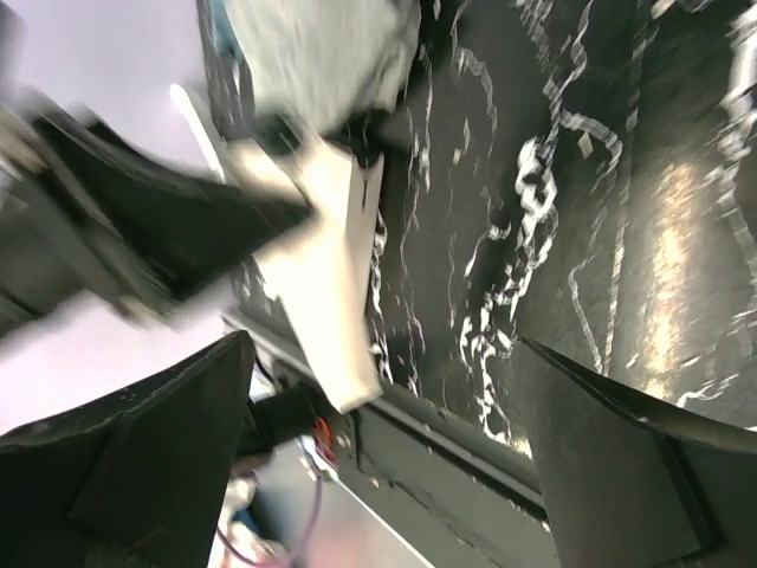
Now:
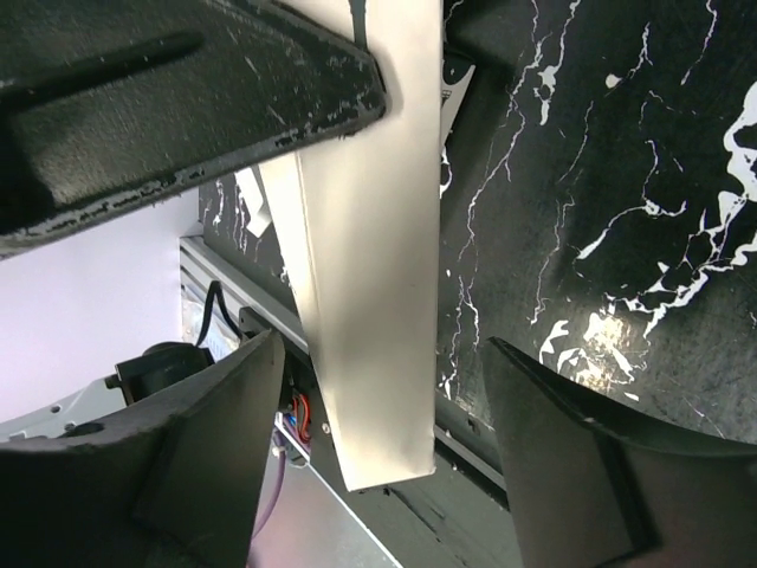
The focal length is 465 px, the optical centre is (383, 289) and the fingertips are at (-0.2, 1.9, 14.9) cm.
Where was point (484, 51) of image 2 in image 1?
[388, 142]
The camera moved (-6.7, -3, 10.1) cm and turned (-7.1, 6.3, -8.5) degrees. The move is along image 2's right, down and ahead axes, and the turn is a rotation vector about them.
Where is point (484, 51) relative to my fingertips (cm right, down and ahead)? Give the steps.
In image 1: (388, 142)
Lens distortion: small
Corrected for the turn = (388, 142) rotated by (7.1, -6.3, 8.5) degrees = (363, 74)
Parallax in x = 363 - 484 = -121 px
Pixels from centre = 363 - 383 = -20 px
Depth = (focal length * move right - pixels from centre * move ahead) / parallax = (465 * (-6.7) - (-20) * 10.1) / (-121) = (-3115.5 - (-202)) / (-121) = -2913.5 / (-121) = 24.1 cm
Right of the camera = (x - centre x) * depth / focal length = (484 - 383) * 24.1 / 465 = 5.2 cm
Down from the camera = (y - centre y) * depth / focal length = (51 - 289) * 24.1 / 465 = -12.3 cm
From the fingertips = (right, down, depth) - fingertips = (5.2, -12.3, 24.1) - (-0.2, 1.9, 14.9) = (5.4, -14.2, 9.2) cm
Between the fingers? no
